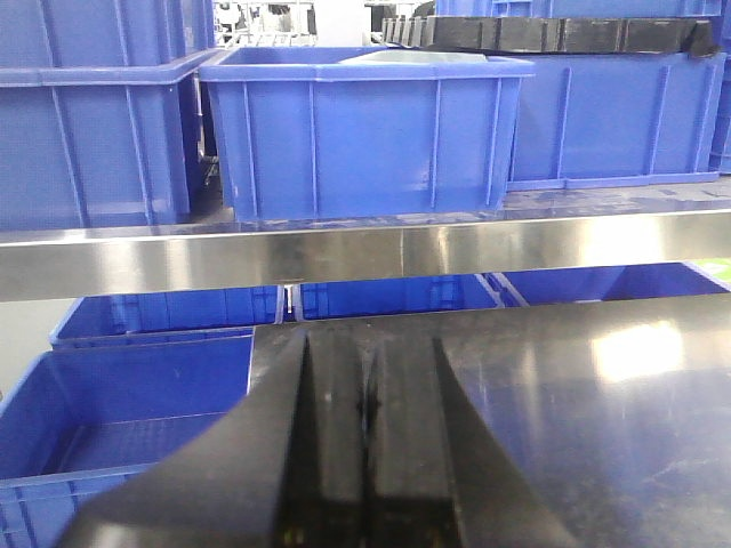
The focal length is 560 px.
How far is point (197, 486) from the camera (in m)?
0.06
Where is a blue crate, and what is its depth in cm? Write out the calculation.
Pixel: (323, 139)
Edges: (216, 134), (512, 134)
Apparent span = 512 - 216 = 296 px
Physical span ≈ 32.6 cm
Depth = focal length × physical span / apparent span = 560 × 32.6 / 296 = 61.7 cm
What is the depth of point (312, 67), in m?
0.57
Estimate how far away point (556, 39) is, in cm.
69.5
